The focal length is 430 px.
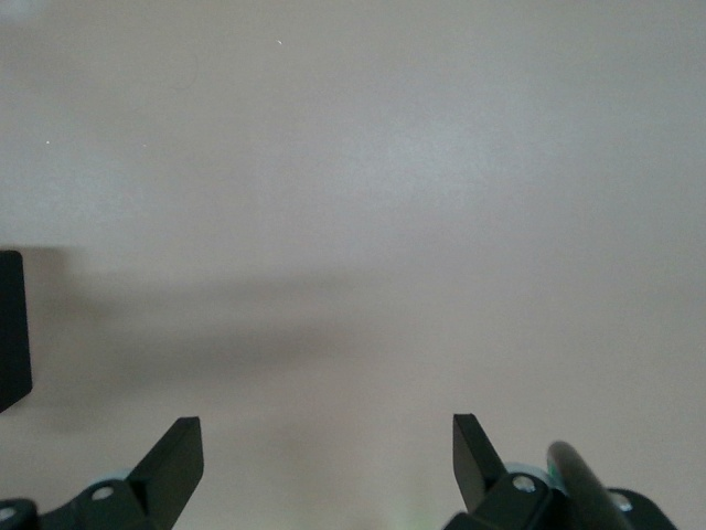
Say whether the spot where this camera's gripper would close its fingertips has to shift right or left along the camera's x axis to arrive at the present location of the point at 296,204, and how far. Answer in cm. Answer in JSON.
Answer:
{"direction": "left", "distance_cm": 7.5}

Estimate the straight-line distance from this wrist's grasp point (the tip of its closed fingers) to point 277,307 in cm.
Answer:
48.3

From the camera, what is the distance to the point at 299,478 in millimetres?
674

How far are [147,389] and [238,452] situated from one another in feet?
0.566

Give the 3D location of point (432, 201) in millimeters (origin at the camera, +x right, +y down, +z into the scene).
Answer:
(110, -93, 610)

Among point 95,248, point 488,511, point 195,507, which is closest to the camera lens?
point 488,511

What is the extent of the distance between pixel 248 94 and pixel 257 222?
178 mm

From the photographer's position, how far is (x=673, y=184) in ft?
1.972

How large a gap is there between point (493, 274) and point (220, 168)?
423 mm

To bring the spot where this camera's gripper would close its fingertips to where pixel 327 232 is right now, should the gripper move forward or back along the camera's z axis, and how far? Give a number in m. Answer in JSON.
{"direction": "forward", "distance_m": 0.454}

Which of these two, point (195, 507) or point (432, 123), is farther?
point (195, 507)

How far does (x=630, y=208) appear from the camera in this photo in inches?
23.88

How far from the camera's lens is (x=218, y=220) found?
61.8 centimetres

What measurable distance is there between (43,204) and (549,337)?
0.772 meters

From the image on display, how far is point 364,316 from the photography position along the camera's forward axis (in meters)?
0.635

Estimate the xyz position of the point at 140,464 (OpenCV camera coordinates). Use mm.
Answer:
(-60, 55, 118)

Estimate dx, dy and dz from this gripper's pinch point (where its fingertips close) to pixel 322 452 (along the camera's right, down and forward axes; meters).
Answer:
(-0.041, 0.231, 0.503)

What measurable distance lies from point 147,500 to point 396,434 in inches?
23.33

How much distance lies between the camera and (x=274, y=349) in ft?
2.112

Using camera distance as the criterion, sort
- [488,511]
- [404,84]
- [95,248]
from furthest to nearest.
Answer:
[95,248]
[404,84]
[488,511]

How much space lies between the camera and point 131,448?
0.670 m

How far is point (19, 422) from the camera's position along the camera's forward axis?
66.5 cm

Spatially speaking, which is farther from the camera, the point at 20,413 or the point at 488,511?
the point at 20,413

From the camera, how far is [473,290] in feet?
2.056

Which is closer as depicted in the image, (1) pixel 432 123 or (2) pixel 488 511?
(2) pixel 488 511

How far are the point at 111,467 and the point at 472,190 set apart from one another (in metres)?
0.705

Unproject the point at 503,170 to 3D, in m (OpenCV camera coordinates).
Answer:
(0.209, -0.136, 0.602)
